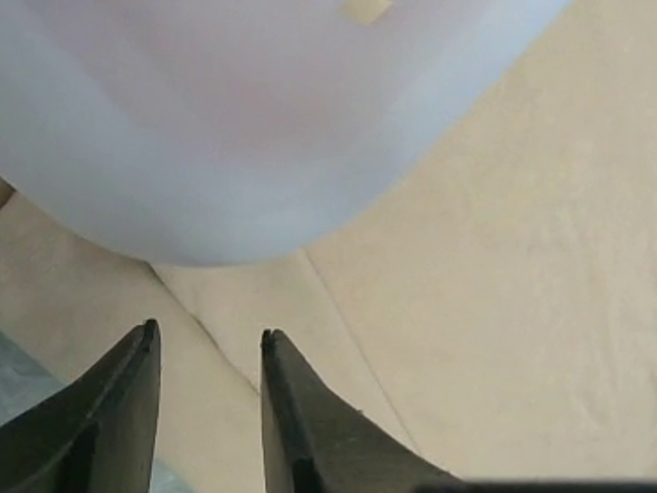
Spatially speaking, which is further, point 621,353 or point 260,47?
point 621,353

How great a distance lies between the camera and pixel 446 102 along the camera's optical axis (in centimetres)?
10.5

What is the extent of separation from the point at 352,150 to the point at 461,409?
0.293 m

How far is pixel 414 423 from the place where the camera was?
345 millimetres

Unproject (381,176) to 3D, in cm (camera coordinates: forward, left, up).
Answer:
(10.2, -0.7, 1.0)

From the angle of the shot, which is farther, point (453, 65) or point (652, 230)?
point (652, 230)

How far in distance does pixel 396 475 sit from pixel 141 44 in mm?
74

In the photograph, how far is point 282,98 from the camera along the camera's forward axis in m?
0.100

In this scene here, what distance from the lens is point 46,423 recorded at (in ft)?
0.287

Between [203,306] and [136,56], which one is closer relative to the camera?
[136,56]

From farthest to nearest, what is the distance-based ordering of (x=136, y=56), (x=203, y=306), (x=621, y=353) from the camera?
(x=621, y=353)
(x=203, y=306)
(x=136, y=56)

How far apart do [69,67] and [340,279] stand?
0.663 feet

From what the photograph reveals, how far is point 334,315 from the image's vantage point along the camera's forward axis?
27.5 centimetres

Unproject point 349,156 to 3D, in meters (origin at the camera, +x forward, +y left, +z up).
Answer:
(0.097, -0.003, 0.012)

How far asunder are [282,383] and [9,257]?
0.108 meters

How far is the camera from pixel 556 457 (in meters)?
0.470

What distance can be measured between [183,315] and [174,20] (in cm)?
12.9

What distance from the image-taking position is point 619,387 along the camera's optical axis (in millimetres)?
484

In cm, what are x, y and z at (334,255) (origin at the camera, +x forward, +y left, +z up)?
(26.2, -0.2, -0.3)

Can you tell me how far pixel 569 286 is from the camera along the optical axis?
1.251 ft

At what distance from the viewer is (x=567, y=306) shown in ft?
1.279

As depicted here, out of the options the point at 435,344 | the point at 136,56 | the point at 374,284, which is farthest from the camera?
the point at 435,344

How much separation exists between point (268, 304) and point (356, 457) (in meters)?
0.168
